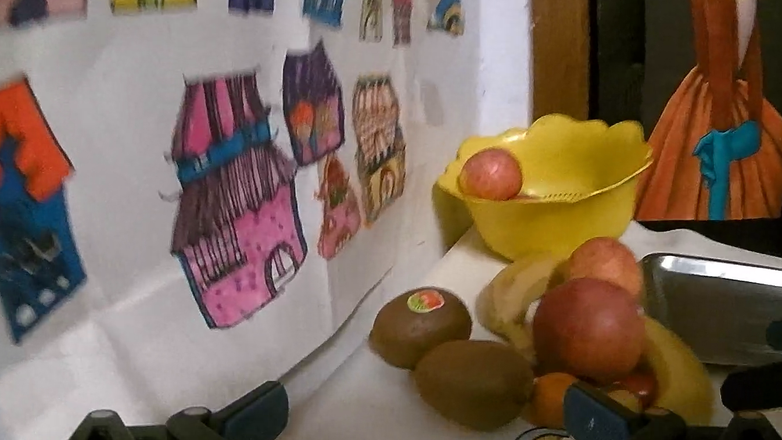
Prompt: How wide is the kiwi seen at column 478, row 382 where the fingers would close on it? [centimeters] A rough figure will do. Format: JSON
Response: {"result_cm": 6}

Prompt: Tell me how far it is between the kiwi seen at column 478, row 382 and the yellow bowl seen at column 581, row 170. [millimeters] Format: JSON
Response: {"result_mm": 357}

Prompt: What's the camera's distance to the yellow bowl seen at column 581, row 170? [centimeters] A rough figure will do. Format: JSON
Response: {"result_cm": 48}

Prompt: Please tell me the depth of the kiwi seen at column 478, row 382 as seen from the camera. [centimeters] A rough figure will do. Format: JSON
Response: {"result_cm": 21}

